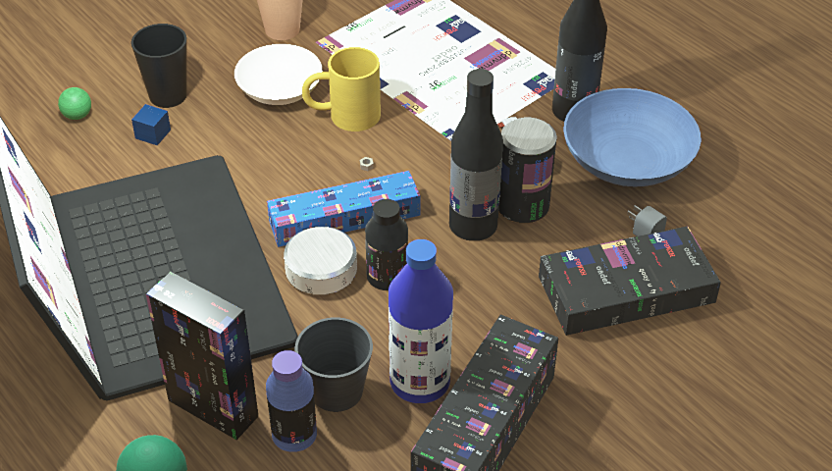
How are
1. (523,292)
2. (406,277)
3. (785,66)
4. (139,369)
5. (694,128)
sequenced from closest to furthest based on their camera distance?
(406,277) → (139,369) → (523,292) → (694,128) → (785,66)

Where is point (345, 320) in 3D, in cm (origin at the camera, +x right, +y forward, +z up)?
(-7.6, 145.1, -9.1)

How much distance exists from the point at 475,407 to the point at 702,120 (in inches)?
24.54

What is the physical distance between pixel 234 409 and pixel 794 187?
77.4 cm

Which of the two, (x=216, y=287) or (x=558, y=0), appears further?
(x=558, y=0)

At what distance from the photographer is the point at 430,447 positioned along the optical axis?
1.341 meters

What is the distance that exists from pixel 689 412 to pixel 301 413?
421 millimetres

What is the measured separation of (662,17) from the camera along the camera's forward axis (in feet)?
6.411

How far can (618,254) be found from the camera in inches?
61.93

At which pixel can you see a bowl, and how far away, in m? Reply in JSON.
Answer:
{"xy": [631, 136], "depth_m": 1.766}

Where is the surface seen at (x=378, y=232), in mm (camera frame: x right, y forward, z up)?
(-43, 1524, 4)

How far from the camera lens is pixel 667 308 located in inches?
61.08

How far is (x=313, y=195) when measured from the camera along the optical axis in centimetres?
164.1

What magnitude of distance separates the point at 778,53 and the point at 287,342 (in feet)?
2.777

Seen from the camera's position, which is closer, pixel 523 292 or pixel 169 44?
pixel 523 292

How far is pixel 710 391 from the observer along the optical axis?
1481 millimetres

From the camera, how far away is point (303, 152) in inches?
68.86

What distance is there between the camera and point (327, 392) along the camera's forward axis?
1.425 metres
